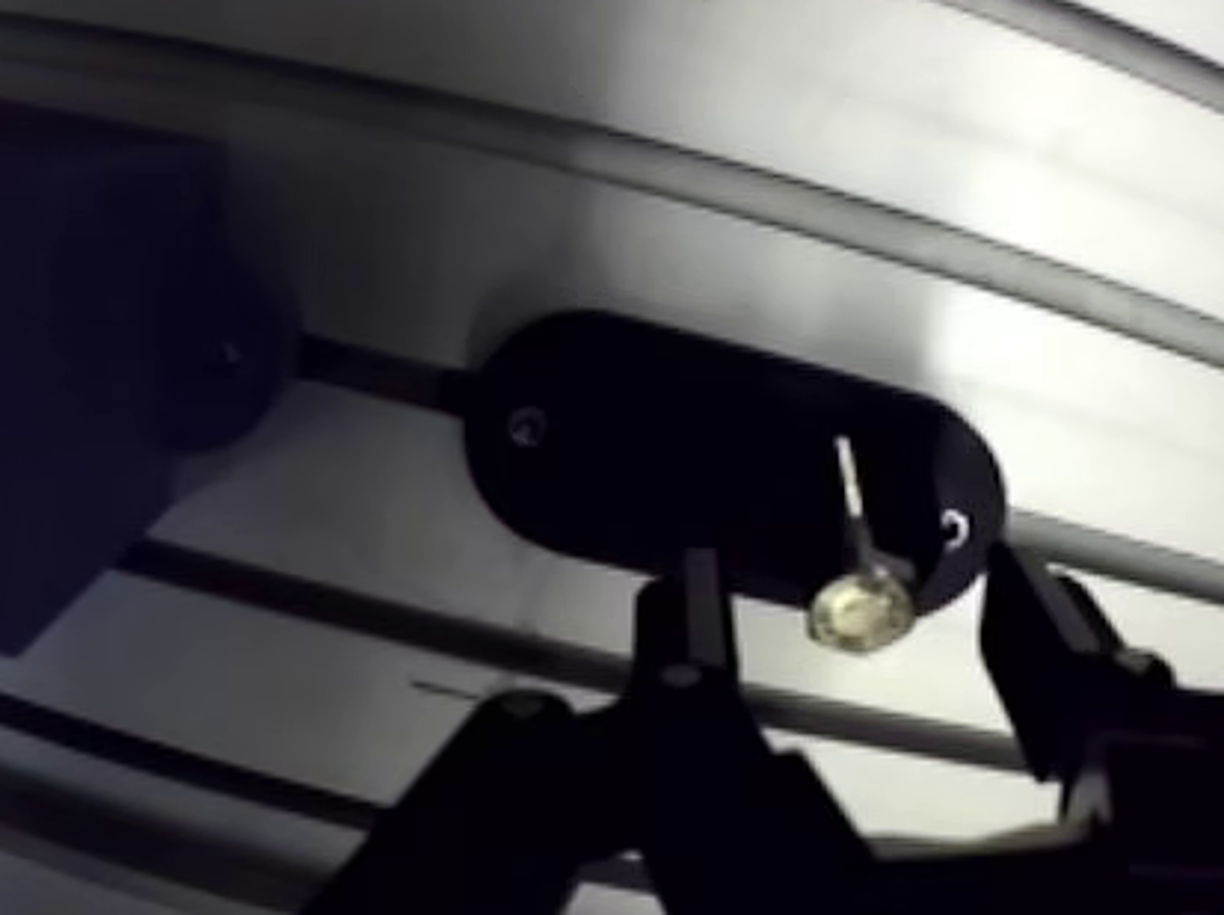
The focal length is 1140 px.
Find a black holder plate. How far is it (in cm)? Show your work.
Position in the image: (650, 430)
Edge pixels: (473, 405), (993, 535)
Span in the image = √((993 - 473)² + (535 - 405)²) = 536 px
Real span ≈ 10.1 cm
Distance = focal length · real span / span in the image = 1140 · 10.1 / 536 = 21.5 cm
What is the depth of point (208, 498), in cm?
21.6
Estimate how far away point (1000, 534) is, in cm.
21.4
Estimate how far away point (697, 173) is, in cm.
20.6
